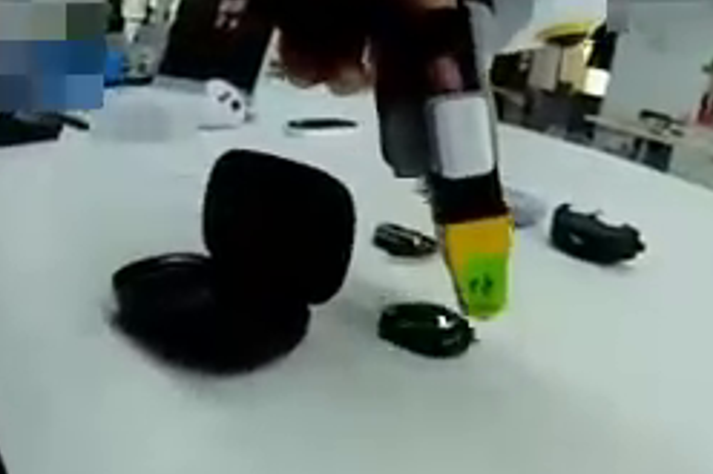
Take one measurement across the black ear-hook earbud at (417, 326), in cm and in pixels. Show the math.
Physical size ≈ 4.2 cm
Edges: (381, 314), (471, 344)
Size in the image = √((471 - 381)² + (344 - 314)²) = 95 px
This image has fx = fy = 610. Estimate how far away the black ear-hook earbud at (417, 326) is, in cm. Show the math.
Distance = focal length · physical size / size in the image = 610 · 4.2 / 95 = 27.0 cm
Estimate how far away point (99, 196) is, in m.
0.380
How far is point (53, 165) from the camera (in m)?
0.444
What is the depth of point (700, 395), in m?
0.273
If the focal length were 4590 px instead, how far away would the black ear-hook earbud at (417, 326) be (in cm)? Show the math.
Distance = focal length · physical size / size in the image = 4590 · 4.2 / 95 = 202.9 cm
